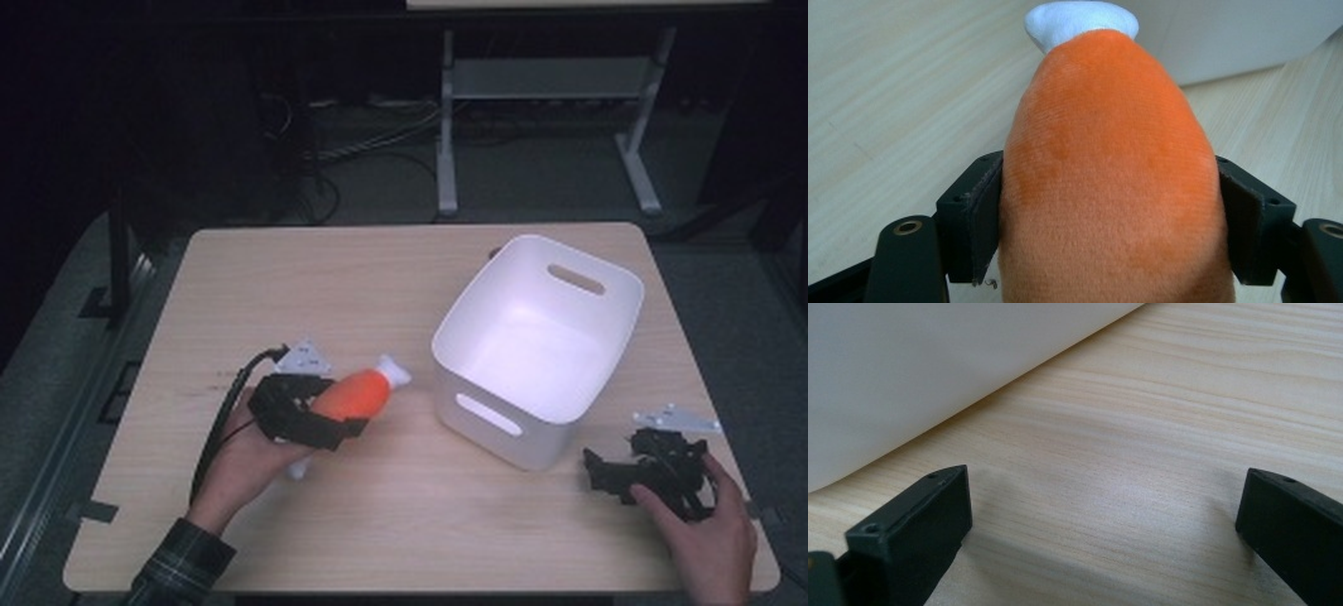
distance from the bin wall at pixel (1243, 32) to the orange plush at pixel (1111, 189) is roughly 155 millimetres
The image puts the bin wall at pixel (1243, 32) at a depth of 162 millimetres.
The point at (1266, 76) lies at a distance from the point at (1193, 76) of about 82 millimetres.
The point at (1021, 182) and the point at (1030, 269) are 23 millimetres apart.
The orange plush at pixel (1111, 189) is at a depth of 68 millimetres.
